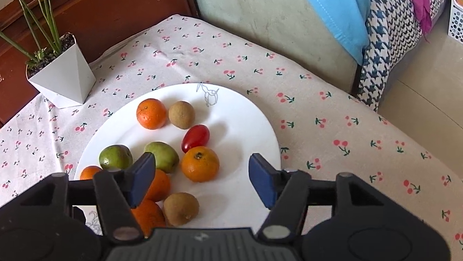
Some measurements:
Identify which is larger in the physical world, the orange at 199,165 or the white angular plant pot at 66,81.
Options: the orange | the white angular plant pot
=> the white angular plant pot
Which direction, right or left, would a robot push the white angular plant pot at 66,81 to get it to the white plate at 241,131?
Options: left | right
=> right
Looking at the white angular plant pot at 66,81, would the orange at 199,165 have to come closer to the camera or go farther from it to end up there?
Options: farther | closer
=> farther
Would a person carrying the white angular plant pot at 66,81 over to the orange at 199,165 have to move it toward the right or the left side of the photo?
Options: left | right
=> right
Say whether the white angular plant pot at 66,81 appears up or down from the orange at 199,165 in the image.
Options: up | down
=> up
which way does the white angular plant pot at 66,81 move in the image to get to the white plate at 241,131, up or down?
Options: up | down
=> down
